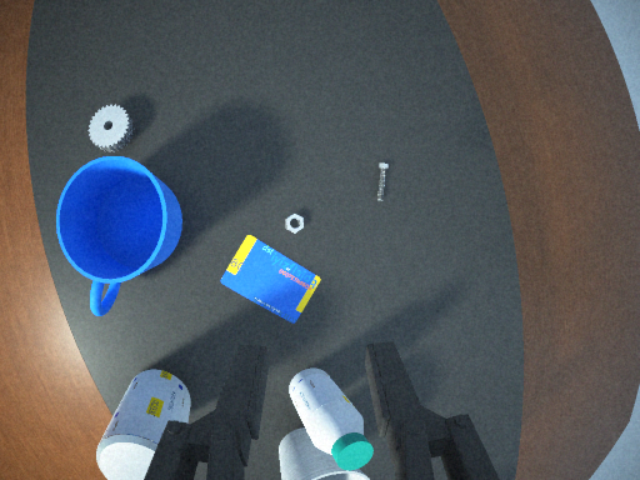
Is the nut @ column 300, row 223 less than 300 mm away from the gripper tips or not? True or false?
True
Which of the gear @ column 116, row 133 and the card @ column 270, row 279 sits nearer to my fingertips?
The card
how far do my fingers have to go to hit the mug @ column 116, row 224, each way
185 mm to the left, 9 mm up and 151 mm forward
From the wrist camera's point of view, how high or low is the bolt @ column 381, row 180 relative to the gripper's aim?
28 mm up
